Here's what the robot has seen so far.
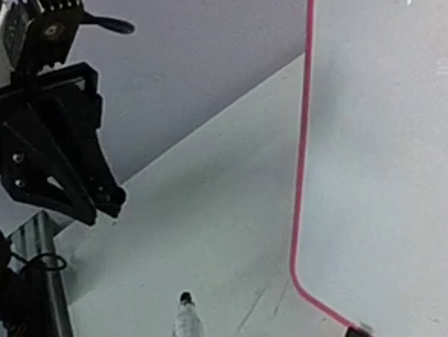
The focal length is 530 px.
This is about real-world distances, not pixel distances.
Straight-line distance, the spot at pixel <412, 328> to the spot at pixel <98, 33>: 570 millimeters.
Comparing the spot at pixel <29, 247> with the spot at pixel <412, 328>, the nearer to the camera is the spot at pixel <412, 328>.
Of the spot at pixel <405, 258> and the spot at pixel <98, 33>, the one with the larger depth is the spot at pixel <98, 33>.
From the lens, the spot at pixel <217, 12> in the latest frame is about 765 millimeters away.
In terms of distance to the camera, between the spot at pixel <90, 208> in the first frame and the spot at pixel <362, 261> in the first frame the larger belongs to the spot at pixel <362, 261> in the first frame.
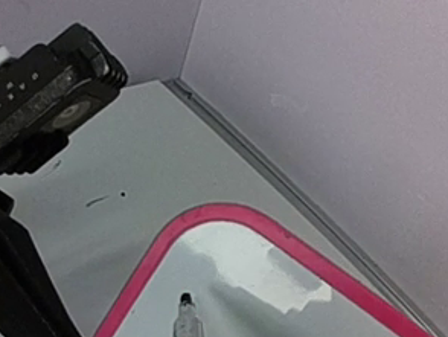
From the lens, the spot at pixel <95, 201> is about 493 millimeters away.
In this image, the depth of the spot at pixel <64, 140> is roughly 189 millimeters.
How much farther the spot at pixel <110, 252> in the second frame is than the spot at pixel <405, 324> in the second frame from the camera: 305 millimeters.
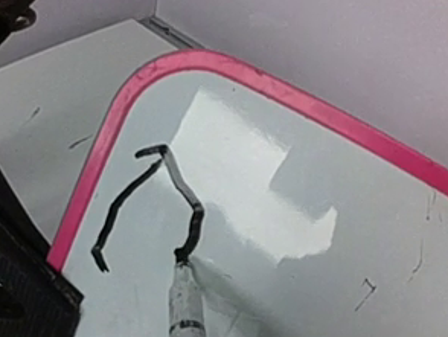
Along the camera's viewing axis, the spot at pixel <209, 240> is 142 millimeters out.
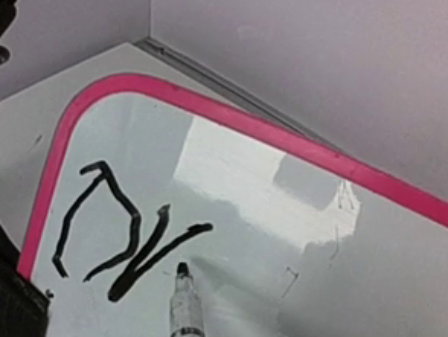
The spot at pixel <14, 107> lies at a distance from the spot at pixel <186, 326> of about 503 millimeters.
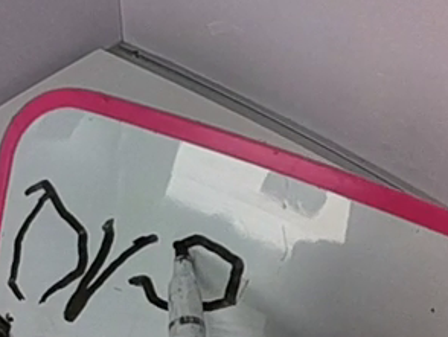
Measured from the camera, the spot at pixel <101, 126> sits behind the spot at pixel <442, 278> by 26 millimeters.
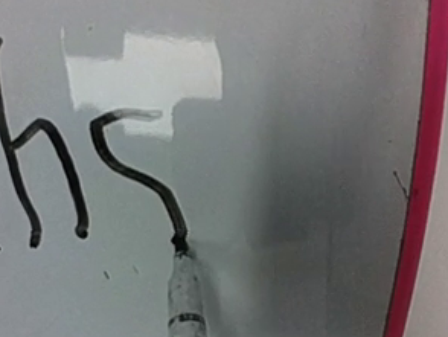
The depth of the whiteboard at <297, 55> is 119 millimeters.
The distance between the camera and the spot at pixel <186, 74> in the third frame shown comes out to 140 millimeters.
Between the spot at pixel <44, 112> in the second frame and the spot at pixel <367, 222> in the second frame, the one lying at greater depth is the spot at pixel <367, 222> in the second frame.
